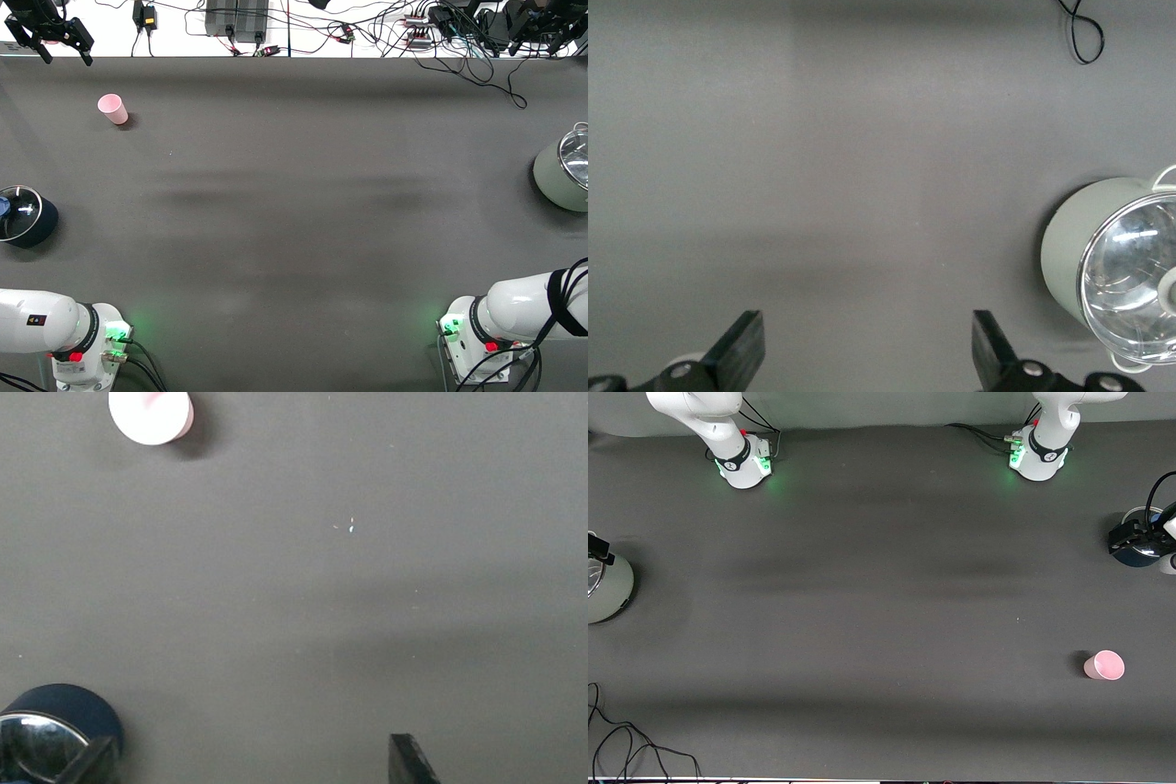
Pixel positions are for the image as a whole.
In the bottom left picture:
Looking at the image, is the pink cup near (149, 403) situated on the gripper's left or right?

Easy: left.

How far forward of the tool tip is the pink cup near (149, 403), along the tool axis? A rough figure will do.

32 cm from the fingertips.

